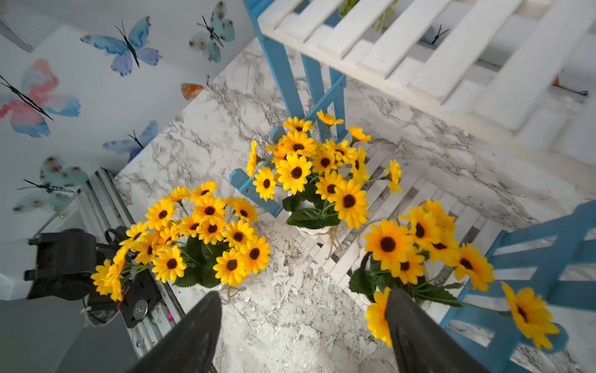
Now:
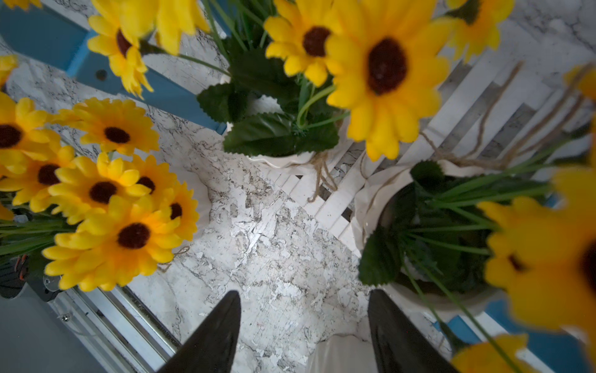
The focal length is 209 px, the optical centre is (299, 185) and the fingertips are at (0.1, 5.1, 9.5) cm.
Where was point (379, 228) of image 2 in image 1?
[359, 268]
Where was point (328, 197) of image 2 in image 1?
[338, 260]
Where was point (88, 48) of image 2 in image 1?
[248, 182]
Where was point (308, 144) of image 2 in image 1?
[326, 223]
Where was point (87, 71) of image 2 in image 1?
[244, 188]
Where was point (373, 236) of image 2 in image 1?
[358, 271]
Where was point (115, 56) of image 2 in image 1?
[259, 186]
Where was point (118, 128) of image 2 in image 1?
[244, 210]
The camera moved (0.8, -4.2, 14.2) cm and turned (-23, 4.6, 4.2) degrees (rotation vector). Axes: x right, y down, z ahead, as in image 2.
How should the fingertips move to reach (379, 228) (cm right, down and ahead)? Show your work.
In image 1: (359, 268)
Lens distortion: small, but non-square pixels can throw off triangulation
Estimated depth: about 12.5 cm
Right of the camera: about 4.8 cm
Down from the camera: about 2.4 cm
Offset = (right, down, depth) - fingertips = (4.8, 2.4, 12.5) - (0.1, 5.1, 9.5) = (4.7, -2.7, 3.0) cm
Is that point where the fingertips would close? no
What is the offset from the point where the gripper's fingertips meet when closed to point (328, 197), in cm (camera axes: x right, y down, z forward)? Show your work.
In image 1: (338, 260)
Lens distortion: small, but non-square pixels can throw off triangulation
Estimated depth: about 20.9 cm
Right of the camera = (x - centre x) * depth / focal length = (328 - 299) * 20.9 / 209 = 2.9 cm
Down from the camera = (y - centre y) * depth / focal length = (197 - 185) * 20.9 / 209 = 1.2 cm
Offset = (right, down, depth) - fingertips = (2.9, 1.2, 20.9) - (0.1, 5.1, 9.5) = (2.8, -3.9, 11.4) cm
Is that point where the fingertips would close? no
